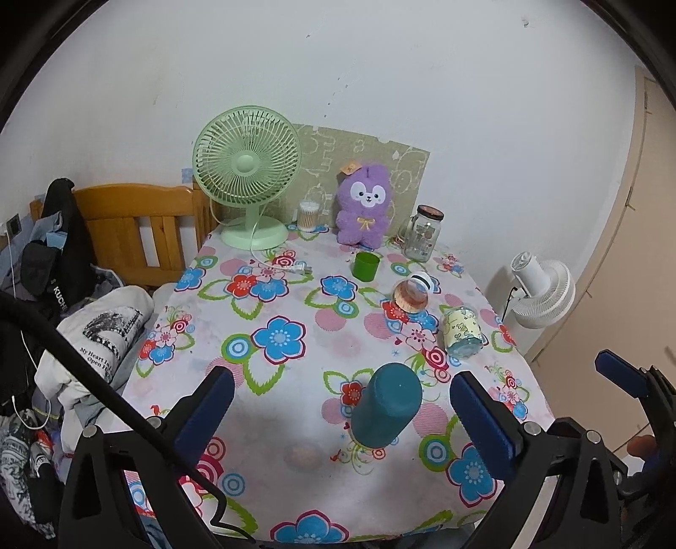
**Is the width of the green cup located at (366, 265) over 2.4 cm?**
Yes.

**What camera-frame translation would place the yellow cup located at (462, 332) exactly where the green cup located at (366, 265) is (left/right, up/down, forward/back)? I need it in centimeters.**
Left: 14.9 cm / up: 12.3 cm / forward: 13.9 cm.

